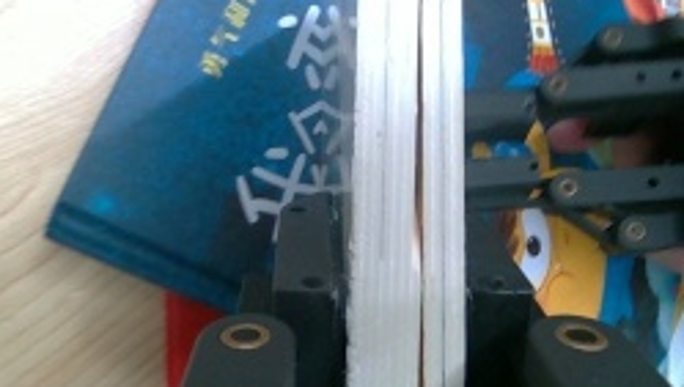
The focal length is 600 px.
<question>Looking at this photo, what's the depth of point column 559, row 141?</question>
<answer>25.8 cm</answer>
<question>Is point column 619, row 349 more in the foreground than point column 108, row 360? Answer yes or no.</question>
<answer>Yes</answer>
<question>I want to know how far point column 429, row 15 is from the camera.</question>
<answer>8.7 cm</answer>
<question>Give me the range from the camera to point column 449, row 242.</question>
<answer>8.1 cm</answer>
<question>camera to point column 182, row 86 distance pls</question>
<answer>17.6 cm</answer>
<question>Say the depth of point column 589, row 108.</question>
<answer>21.7 cm</answer>
